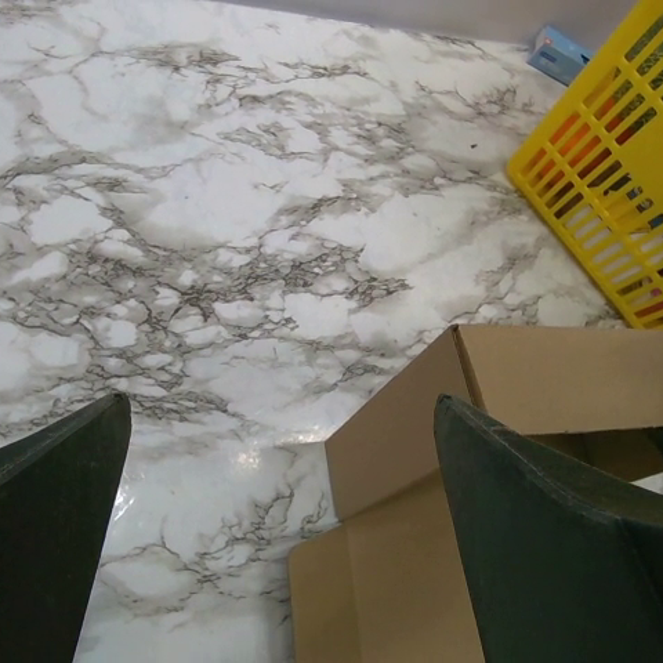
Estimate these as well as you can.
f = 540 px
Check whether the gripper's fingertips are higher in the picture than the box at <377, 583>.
yes
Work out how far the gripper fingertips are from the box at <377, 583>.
approx. 24.7 centimeters
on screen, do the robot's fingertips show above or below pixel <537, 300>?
below
